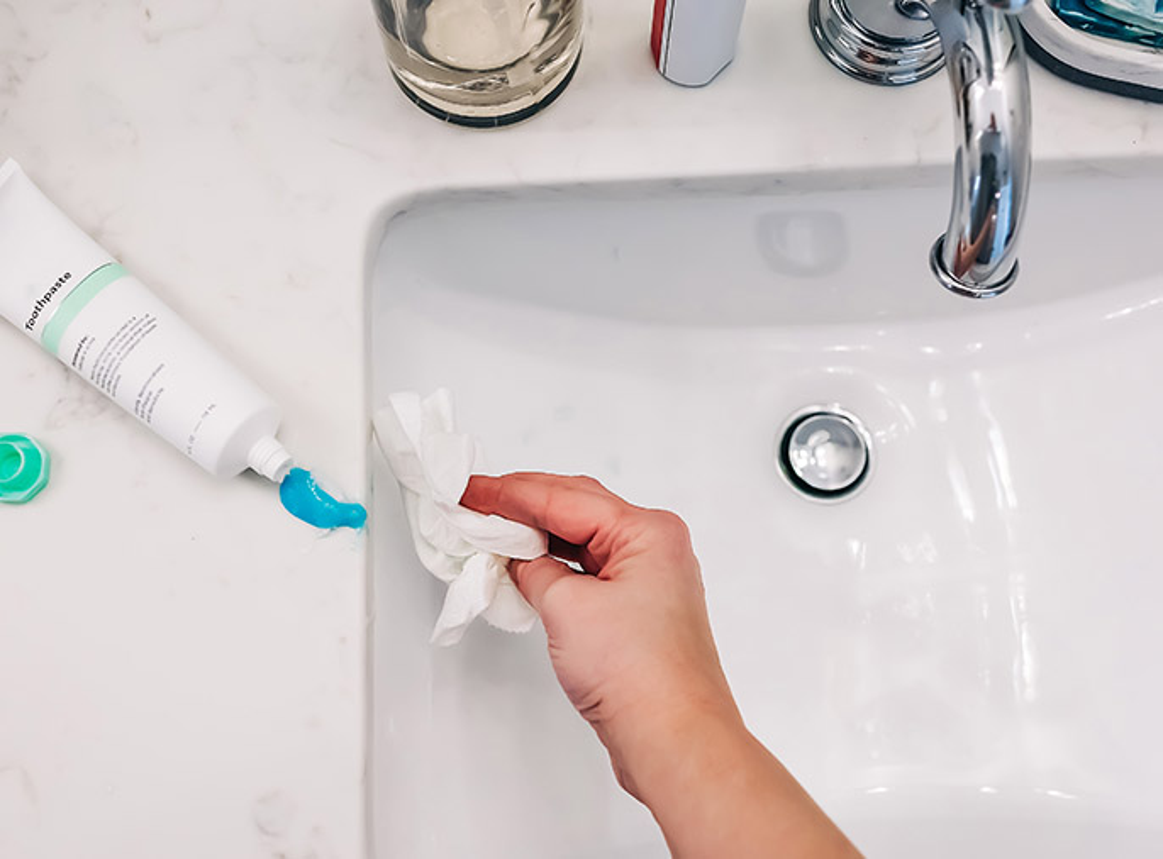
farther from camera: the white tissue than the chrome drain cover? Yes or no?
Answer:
No
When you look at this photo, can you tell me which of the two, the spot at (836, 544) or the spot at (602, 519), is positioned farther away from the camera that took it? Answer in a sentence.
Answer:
That would be the spot at (836, 544).
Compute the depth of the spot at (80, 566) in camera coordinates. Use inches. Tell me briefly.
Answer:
Maybe 28.2 inches.
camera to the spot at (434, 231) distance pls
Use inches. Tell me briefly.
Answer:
Depth: 32.0 inches.
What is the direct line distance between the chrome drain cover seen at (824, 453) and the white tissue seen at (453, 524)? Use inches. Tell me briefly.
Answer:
Looks like 10.5 inches.
